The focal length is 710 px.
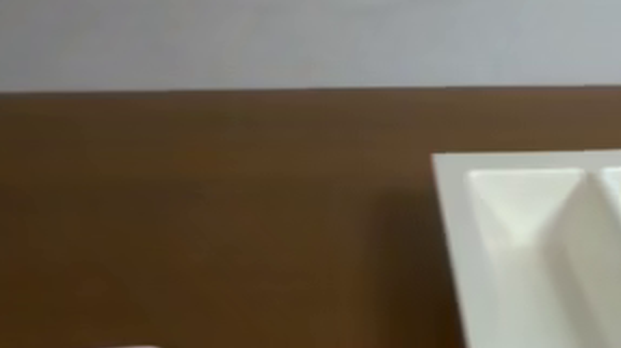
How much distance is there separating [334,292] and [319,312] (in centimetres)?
1.7

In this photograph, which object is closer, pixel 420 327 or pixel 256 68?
pixel 420 327

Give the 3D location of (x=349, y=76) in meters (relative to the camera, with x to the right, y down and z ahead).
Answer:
(0.035, -0.084, 0.611)

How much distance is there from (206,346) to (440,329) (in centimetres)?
11.6

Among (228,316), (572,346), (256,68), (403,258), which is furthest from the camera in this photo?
(256,68)

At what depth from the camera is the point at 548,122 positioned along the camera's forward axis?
1.785 ft

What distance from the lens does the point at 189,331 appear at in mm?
371

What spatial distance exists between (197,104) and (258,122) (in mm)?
63

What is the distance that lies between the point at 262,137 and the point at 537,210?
23.0 cm

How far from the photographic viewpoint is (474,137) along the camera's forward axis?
53.0 centimetres

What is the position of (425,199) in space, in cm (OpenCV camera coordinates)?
(7.6, 1.7, 46.0)

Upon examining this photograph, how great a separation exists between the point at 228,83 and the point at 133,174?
5.70 inches

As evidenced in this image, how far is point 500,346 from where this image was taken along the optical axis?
0.27m

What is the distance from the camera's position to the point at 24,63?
2.057 ft

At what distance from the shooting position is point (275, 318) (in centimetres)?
37.3

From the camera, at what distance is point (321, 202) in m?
0.47

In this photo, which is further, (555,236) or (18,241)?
(18,241)

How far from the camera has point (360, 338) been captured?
355 mm

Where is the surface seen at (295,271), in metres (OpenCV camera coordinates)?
(-0.007, 0.055, 0.405)

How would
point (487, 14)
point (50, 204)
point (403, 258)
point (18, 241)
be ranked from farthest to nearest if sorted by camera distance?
1. point (487, 14)
2. point (50, 204)
3. point (18, 241)
4. point (403, 258)

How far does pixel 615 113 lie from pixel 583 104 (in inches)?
1.12

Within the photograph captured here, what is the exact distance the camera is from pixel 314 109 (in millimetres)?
586

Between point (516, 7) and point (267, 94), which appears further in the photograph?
point (267, 94)
